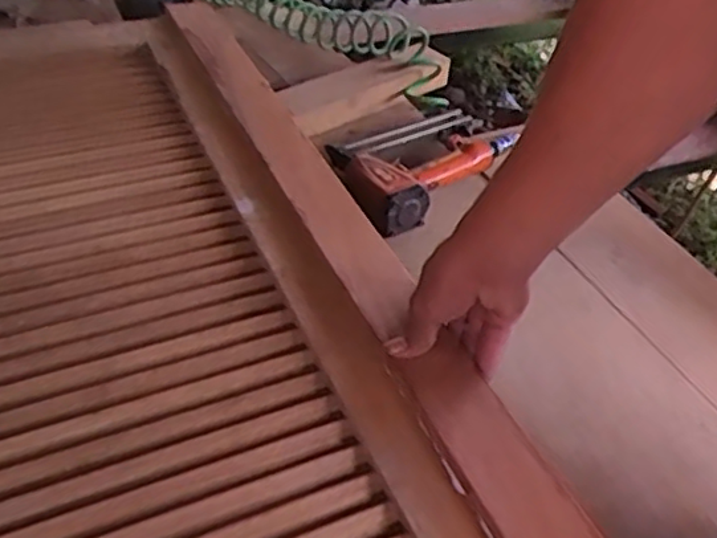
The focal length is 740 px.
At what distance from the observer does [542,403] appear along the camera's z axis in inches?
28.50

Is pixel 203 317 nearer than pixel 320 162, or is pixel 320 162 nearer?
pixel 203 317

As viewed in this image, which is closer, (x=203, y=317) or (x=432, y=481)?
(x=432, y=481)

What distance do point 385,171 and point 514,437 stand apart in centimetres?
41.8

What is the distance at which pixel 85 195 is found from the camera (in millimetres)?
756

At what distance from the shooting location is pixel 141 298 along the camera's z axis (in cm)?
65.2

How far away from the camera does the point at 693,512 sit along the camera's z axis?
619 mm

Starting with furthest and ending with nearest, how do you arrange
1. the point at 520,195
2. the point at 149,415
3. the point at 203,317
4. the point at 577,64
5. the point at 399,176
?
the point at 399,176 > the point at 203,317 > the point at 149,415 > the point at 520,195 > the point at 577,64

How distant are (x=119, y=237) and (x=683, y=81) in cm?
53.0

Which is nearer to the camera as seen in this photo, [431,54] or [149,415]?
[149,415]

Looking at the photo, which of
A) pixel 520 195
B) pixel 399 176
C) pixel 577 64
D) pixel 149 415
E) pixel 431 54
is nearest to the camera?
pixel 577 64

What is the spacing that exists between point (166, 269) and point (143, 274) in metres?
0.021

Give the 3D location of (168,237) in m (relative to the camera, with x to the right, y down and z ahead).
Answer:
(-0.184, -0.030, 0.719)

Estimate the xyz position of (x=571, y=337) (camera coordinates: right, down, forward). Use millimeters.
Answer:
(235, 75, 808)

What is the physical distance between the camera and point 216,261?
0.698 m

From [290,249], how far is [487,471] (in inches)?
10.84

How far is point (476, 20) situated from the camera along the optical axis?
1.515 meters

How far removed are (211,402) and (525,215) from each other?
28.4 centimetres

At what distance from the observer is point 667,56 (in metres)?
0.348

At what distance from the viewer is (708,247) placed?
8.866 ft

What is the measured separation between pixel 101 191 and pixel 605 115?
54.6 centimetres

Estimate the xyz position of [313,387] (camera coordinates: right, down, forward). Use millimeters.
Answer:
(-36, 95, 593)

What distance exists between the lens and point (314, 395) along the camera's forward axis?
1.929ft
